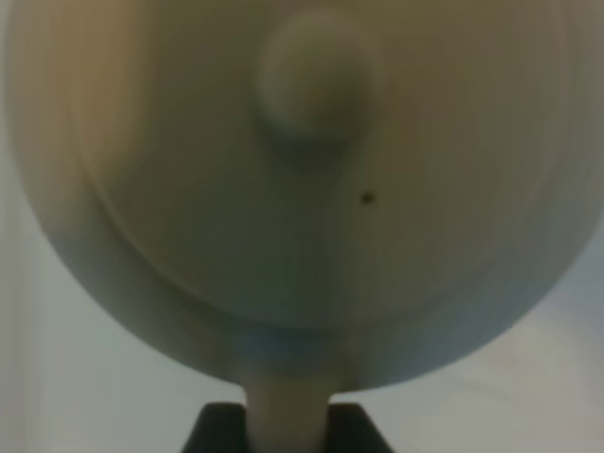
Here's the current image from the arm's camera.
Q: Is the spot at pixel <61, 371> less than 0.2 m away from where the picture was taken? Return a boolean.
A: False
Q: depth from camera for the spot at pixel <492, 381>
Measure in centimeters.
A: I'd say 32.5 cm.
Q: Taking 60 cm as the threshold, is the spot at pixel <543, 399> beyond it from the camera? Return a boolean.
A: False
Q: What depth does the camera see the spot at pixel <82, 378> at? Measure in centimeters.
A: Approximately 37.2 cm.
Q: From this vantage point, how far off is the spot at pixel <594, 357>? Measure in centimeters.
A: Roughly 30.0 cm from the viewpoint.
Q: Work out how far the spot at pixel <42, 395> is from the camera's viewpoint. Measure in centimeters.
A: Roughly 38.4 cm.
